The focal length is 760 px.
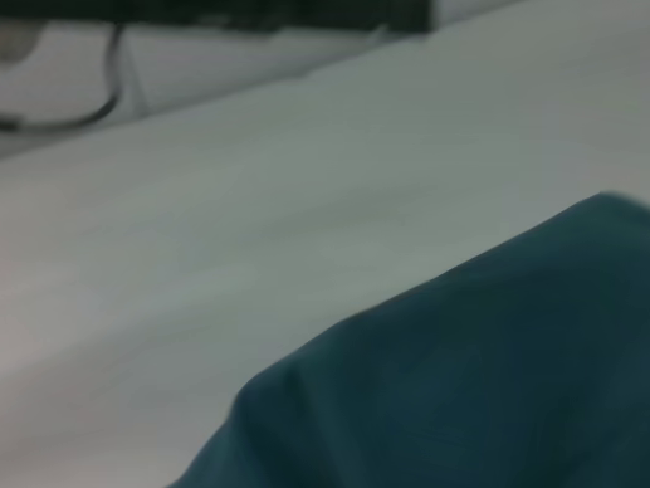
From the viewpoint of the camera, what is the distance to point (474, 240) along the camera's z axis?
16.42 inches

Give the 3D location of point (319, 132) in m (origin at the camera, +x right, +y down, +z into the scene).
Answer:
(-0.004, -0.097, 0.662)

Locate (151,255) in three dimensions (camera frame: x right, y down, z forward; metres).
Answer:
(-0.109, 0.008, 0.481)

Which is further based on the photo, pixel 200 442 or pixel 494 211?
pixel 494 211

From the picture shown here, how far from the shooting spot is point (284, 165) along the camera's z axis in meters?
0.601

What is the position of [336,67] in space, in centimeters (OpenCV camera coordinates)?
(1.3, -20.4, 88.2)

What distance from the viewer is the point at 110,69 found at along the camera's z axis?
0.795m

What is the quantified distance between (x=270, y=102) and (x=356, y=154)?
0.217m

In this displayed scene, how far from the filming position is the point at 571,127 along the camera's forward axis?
56.0 cm

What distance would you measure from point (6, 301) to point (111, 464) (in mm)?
194

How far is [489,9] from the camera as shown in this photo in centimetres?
101.2

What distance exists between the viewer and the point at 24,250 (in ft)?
1.718

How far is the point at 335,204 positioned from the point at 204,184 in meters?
0.131

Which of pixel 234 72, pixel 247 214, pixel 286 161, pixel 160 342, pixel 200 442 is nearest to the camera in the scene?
pixel 200 442

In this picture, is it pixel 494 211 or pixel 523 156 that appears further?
pixel 523 156

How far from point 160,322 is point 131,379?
0.051 m

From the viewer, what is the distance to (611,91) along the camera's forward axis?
62.6 centimetres

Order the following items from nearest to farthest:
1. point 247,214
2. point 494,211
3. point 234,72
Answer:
point 494,211 → point 247,214 → point 234,72

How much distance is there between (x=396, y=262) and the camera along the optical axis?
0.408 m

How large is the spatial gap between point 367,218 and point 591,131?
0.189 meters

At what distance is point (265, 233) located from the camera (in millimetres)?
483

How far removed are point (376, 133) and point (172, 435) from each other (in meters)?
0.383

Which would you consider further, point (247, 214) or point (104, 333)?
point (247, 214)
